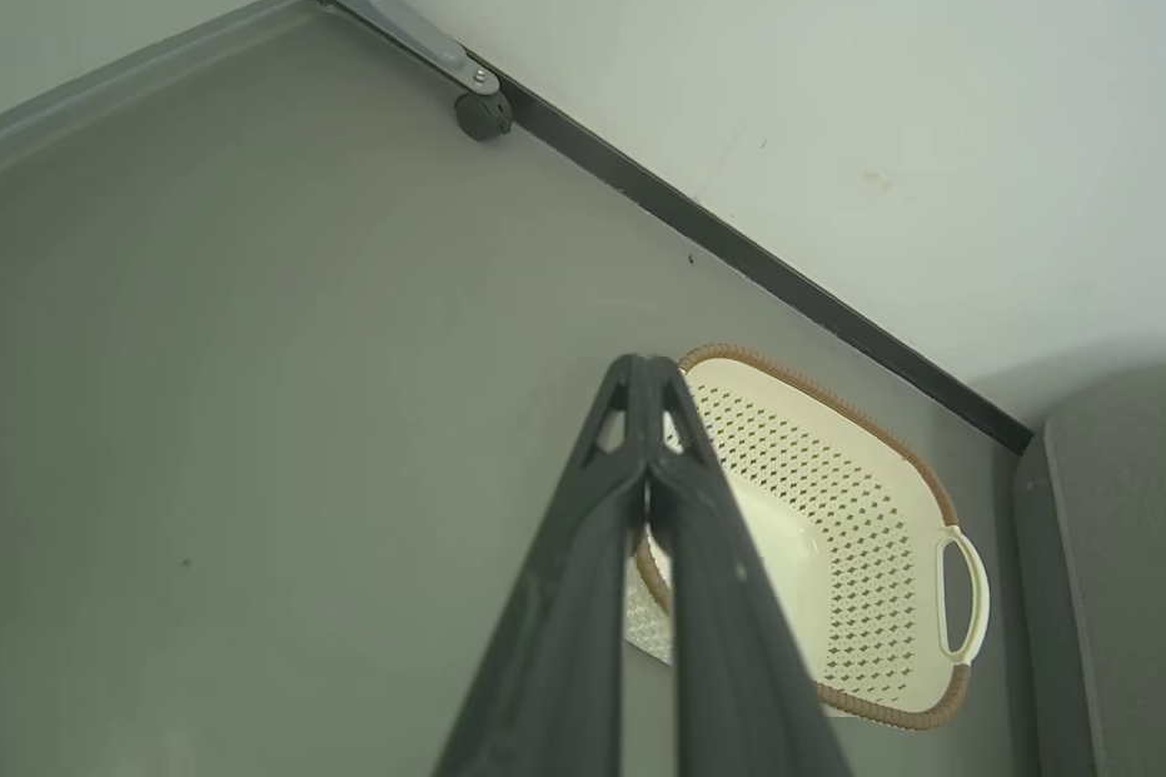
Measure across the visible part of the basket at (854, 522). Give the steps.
Actual size ~ 28.4 cm
Endpoints: (792, 372), (939, 725)
Size in the image = sqrt((939 - 792)**2 + (725 - 372)**2) = 382 px
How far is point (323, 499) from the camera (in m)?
0.452
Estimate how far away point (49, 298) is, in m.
0.432
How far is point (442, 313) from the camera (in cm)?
58.4
